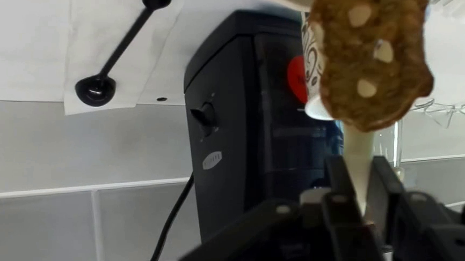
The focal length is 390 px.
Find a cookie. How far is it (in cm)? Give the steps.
Pixel: (367, 17)
Endpoints: (321, 53), (422, 37)
Apparent size = √((422 − 321)² + (53 − 37)²) = 102 px
Physical size ≈ 3.4 cm
Depth = focal length × physical size / apparent size = 390 × 3.4 / 102 = 13.0 cm
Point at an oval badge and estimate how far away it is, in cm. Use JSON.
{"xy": [213, 158], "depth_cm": 36.5}
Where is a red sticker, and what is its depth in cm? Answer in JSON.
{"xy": [295, 68], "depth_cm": 34.2}
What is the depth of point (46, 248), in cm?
42.0
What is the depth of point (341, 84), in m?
0.140
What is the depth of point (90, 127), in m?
0.473
